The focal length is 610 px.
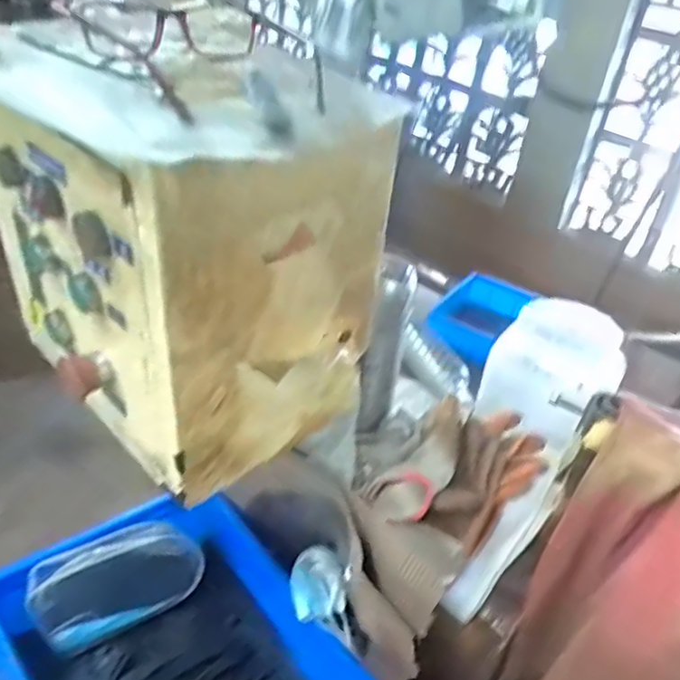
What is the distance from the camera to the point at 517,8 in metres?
2.53

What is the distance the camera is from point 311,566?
2.323 feet

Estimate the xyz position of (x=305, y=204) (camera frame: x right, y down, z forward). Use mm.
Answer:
(-23, -91, 412)

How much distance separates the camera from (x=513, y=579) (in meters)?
0.61

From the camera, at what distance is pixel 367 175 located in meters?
0.45

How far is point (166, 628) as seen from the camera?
2.573 ft

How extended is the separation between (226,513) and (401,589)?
1.097ft

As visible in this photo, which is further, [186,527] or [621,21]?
[621,21]

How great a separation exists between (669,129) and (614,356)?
197.0 centimetres

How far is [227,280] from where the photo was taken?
39.3cm

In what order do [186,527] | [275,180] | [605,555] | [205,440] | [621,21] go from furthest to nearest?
[621,21], [186,527], [605,555], [205,440], [275,180]

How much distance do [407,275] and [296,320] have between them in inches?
7.86

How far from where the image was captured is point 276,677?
0.76 metres

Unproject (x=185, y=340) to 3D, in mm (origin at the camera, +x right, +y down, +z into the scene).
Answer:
(-100, 1, 397)

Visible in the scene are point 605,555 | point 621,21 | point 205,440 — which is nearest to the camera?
point 205,440

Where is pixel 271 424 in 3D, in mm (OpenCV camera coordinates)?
(-58, 71, 516)

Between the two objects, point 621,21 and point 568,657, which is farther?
point 621,21

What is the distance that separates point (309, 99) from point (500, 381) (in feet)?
1.62

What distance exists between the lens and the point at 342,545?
0.66 m

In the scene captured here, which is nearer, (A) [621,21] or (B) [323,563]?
(B) [323,563]

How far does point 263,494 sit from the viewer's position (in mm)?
851

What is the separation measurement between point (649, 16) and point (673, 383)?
4.435 ft

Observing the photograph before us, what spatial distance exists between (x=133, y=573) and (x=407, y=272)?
0.52 metres
